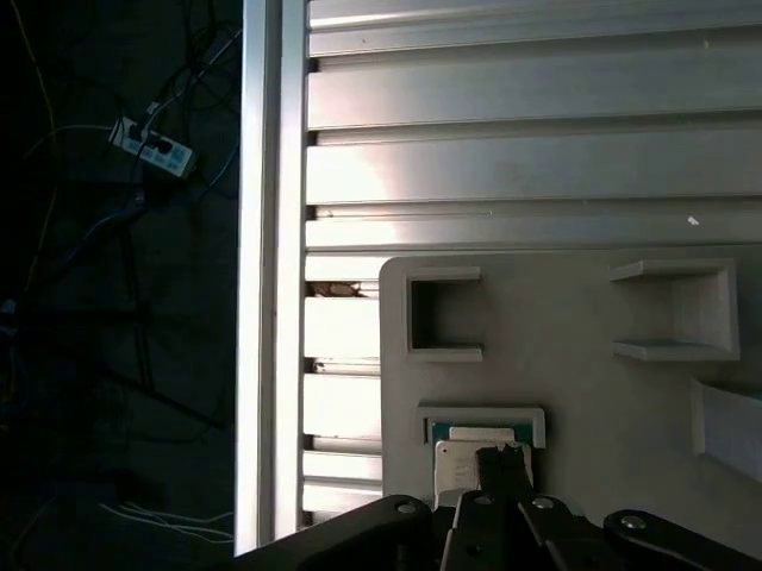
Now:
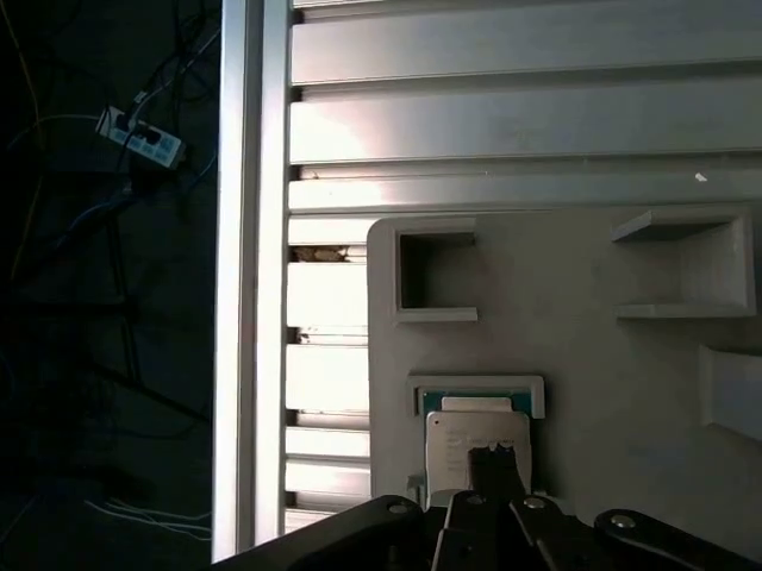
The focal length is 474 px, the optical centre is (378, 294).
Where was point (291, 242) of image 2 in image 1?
[307, 277]
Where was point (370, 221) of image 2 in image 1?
[382, 259]
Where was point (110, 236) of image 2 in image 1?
[123, 244]
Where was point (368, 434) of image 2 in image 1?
[380, 459]
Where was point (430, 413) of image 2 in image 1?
[438, 442]
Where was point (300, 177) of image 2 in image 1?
[316, 216]
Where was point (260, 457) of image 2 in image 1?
[279, 479]
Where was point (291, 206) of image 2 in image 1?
[307, 244]
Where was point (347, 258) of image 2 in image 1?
[360, 292]
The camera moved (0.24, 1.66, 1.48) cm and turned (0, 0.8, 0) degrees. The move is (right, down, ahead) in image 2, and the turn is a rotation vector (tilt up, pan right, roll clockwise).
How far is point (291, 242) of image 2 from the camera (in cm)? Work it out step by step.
Match in image 1: (307, 277)
Lens distortion: small
Corrected for the turn = (307, 277) rotated by (0, -0.8, 0) degrees = (300, 277)
Parallax in y = 277 − 242 = 35 px
Pixels from centre = 277 − 294 = -17 px
Depth = (focal length × move down − pixels from centre × move ahead) / parallax = (474 × 1.66 − (-17) × 1.48) / 35 = (786.84 − (-25.16)) / 35 = 812 / 35 = 23.2 cm
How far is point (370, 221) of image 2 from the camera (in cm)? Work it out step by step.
Match in image 1: (382, 259)
Lens distortion: small
Corrected for the turn = (382, 259) rotated by (0, -0.8, 0) degrees = (375, 259)
Parallax in y = 259 − 221 = 38 px
Pixels from centre = 259 − 294 = -35 px
Depth = (focal length × move down − pixels from centre × move ahead) / parallax = (474 × 1.66 − (-35) × 1.48) / 38 = (786.84 − (-51.8)) / 38 = 838.64 / 38 = 22.1 cm
